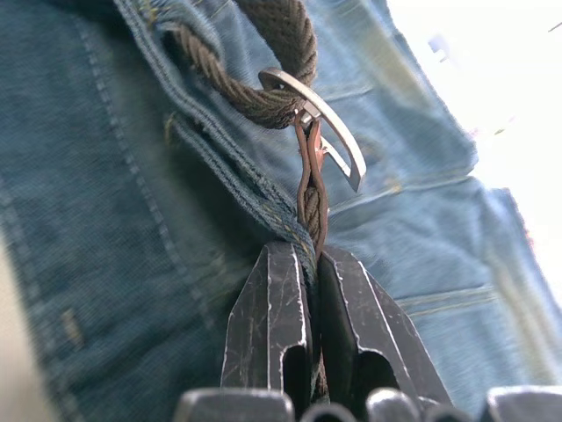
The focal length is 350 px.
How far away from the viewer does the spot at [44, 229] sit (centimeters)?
About 8.4 cm.
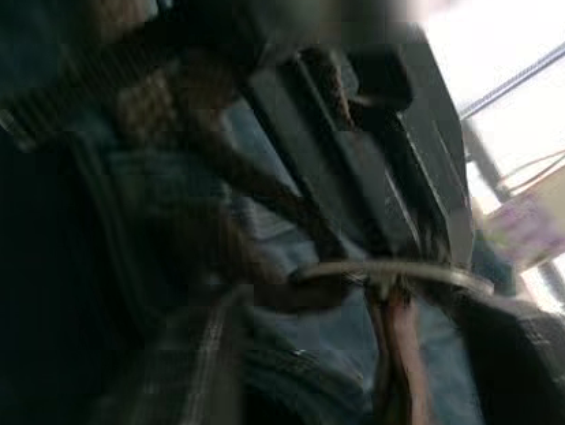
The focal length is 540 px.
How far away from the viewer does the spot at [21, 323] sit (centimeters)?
About 11.0 cm.
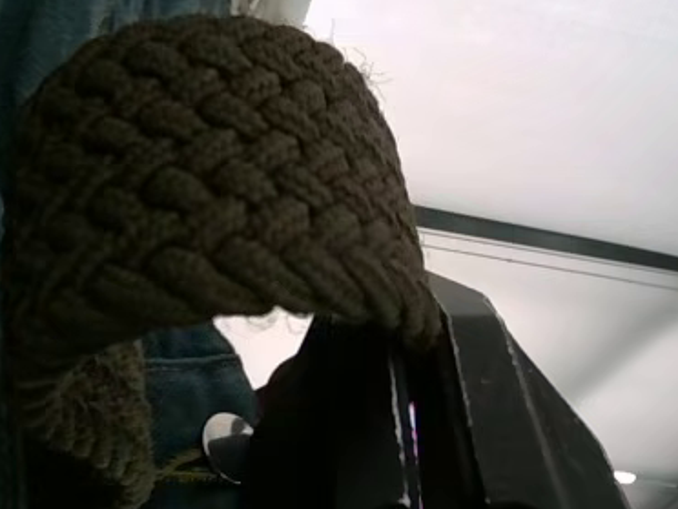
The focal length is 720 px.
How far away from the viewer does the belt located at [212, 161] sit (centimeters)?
About 6.5 cm.
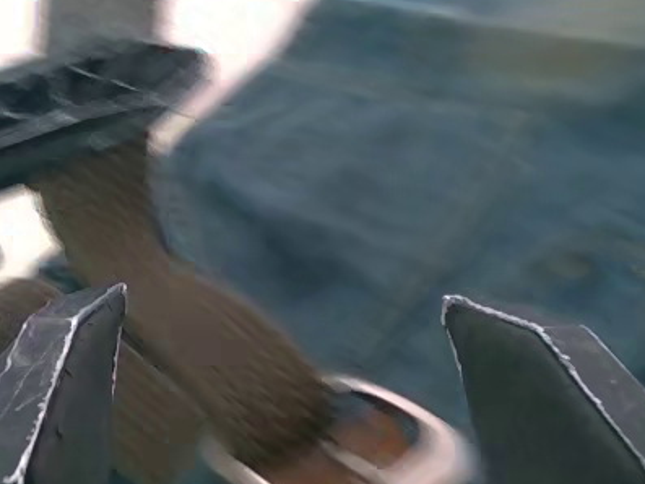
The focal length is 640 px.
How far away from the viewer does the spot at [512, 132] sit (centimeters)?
About 29.3 cm.
